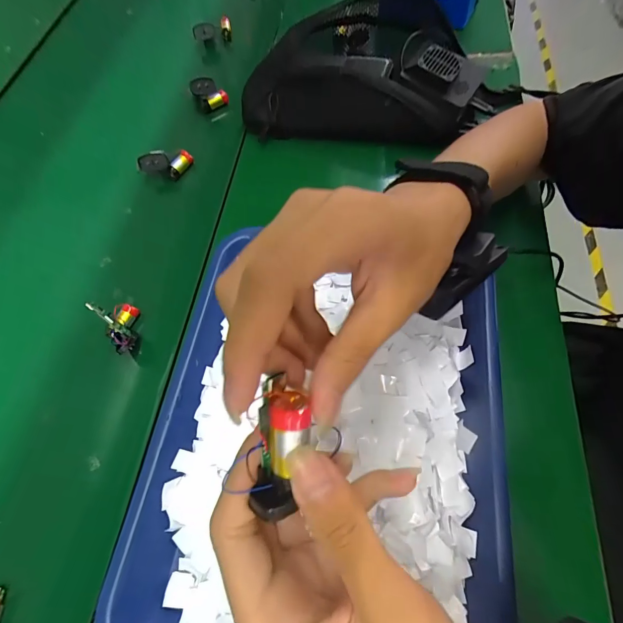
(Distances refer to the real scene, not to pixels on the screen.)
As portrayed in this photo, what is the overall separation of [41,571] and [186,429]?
57.3 cm

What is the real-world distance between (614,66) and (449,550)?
278.8cm

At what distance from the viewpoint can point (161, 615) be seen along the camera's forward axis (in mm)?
234

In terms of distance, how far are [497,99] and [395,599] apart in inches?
19.35

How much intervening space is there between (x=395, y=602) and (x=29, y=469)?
79.3cm

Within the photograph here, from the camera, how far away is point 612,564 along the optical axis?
231 millimetres

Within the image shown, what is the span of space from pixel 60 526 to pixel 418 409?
713mm

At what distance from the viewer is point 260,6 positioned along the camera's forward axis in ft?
2.210

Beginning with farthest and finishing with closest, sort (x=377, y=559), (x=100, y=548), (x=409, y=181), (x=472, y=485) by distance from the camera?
(x=100, y=548) > (x=472, y=485) > (x=409, y=181) > (x=377, y=559)

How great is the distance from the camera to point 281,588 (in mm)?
127

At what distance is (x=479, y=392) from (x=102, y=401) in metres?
0.743

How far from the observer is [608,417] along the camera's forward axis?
28.0 cm

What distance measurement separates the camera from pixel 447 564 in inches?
8.69

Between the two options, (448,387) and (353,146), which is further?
(353,146)

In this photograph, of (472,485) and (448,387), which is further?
(448,387)

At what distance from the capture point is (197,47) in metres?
0.547

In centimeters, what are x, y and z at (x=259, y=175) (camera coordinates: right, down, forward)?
(-7.5, -19.8, 50.3)

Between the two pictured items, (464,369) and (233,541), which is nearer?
(233,541)

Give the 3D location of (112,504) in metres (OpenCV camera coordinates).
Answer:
(-0.390, 0.377, 0.677)

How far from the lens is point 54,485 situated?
651mm

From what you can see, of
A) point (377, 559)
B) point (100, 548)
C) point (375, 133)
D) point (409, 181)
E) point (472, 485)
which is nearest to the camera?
point (377, 559)

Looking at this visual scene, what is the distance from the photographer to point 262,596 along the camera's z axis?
121 mm

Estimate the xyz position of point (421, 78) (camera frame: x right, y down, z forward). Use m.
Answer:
(0.113, -0.240, 0.357)
